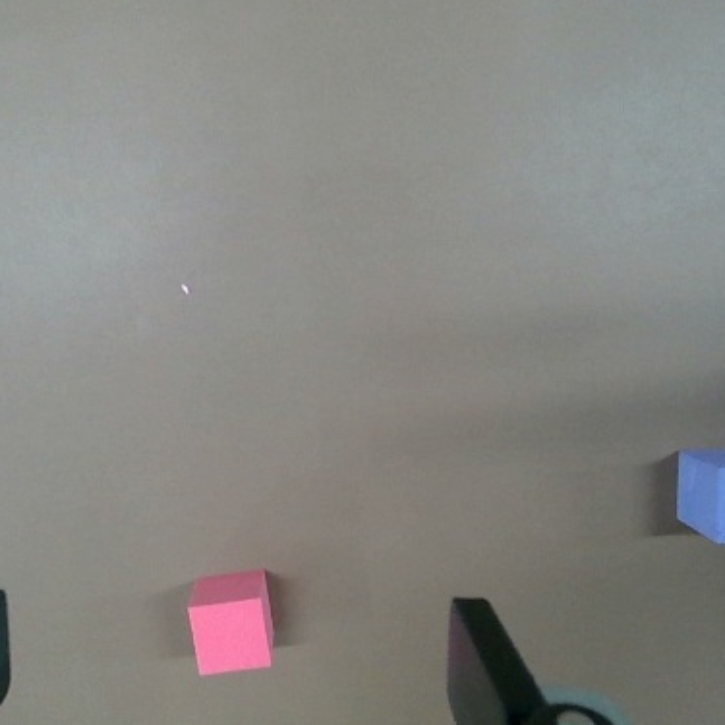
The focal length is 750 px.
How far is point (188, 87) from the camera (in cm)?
61.1
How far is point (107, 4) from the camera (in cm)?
60.3
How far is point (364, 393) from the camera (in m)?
0.642
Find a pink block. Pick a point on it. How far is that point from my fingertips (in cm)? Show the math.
Where the fingertips would meet: at (229, 635), depth ≈ 16.4 cm
Pink block: at (229, 606), depth ≈ 60.4 cm
Ahead = object depth - fingertip depth = 60.4 - 16.4 = 44.0 cm
Right of the fingertips ≈ -2.8 cm
Down from the fingertips ≈ 14.3 cm
Total distance = √(ahead² + right² + down²) = √(44.0² + (-2.8)² + 14.3²) = 46.4 cm
